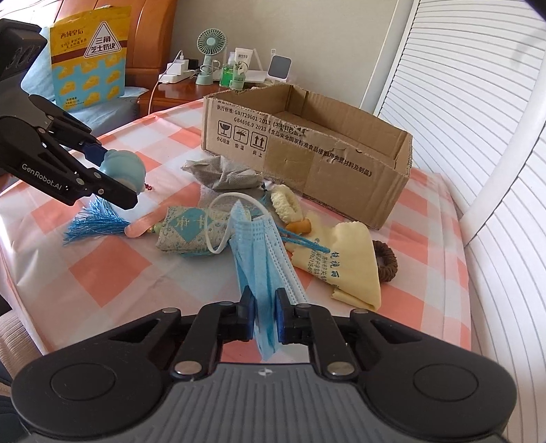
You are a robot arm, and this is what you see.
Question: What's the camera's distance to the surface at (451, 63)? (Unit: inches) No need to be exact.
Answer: About 18 inches.

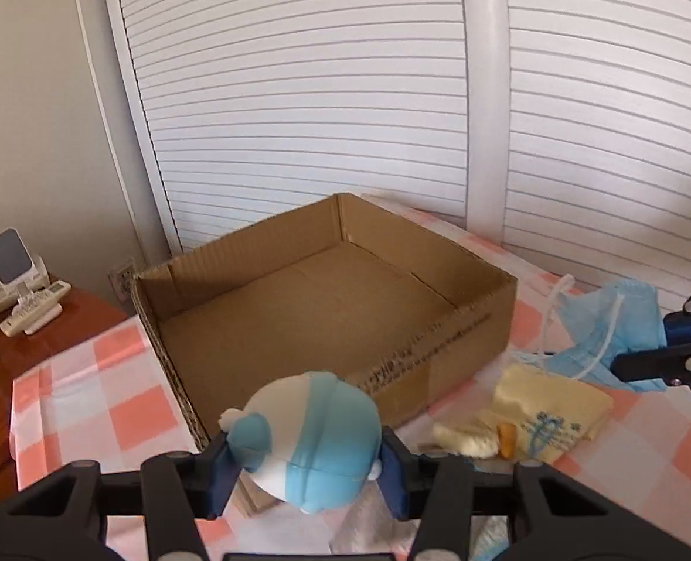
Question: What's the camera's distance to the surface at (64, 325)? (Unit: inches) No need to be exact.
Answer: About 22 inches.

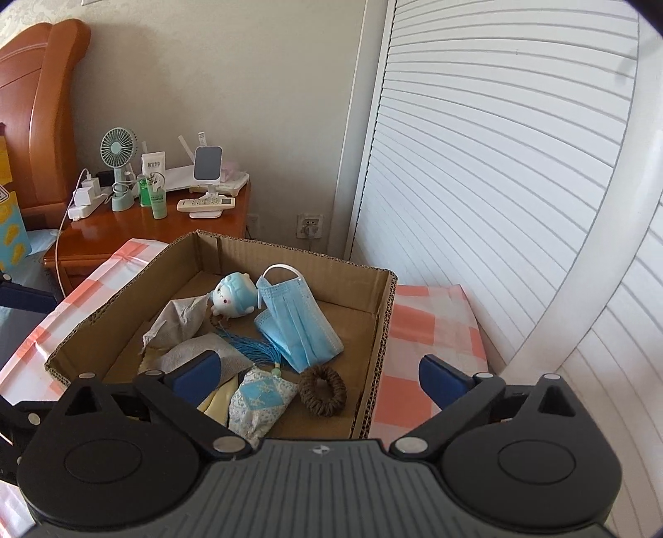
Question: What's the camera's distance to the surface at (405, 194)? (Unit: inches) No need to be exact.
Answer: About 25 inches.

